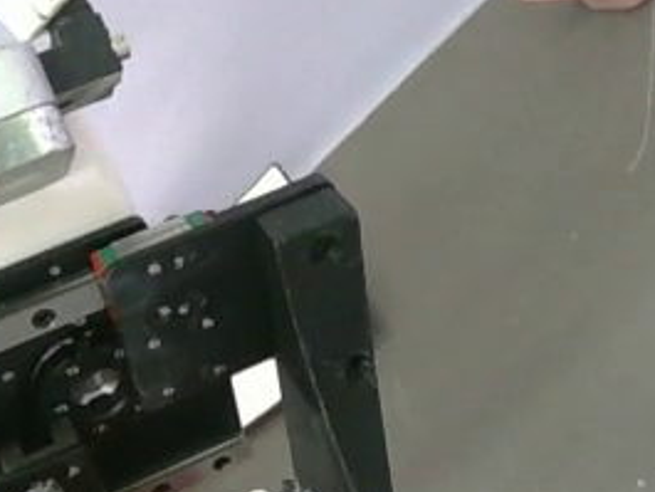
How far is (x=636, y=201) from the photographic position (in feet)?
2.19

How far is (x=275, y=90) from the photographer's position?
2.846 ft

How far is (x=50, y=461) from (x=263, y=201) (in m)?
0.09

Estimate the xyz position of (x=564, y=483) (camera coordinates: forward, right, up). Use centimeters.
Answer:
(58.1, 13.9, -14.1)

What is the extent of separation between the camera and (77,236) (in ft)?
0.74

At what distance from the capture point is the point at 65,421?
24.9cm

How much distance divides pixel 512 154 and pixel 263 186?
21.0 centimetres

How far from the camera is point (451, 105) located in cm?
81.0

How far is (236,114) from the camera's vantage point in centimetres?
86.0

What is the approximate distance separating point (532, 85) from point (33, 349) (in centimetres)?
60.1

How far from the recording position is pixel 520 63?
2.613 ft

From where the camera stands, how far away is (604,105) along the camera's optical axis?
728 mm

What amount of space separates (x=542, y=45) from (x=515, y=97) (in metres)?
0.05

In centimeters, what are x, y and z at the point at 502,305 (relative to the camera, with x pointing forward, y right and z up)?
(67.5, 11.7, -4.2)

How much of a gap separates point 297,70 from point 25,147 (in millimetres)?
703

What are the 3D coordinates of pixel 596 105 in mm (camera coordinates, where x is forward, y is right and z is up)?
(732, 187, 97)

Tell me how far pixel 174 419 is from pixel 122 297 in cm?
6.1

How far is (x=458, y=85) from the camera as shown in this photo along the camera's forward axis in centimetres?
82.0
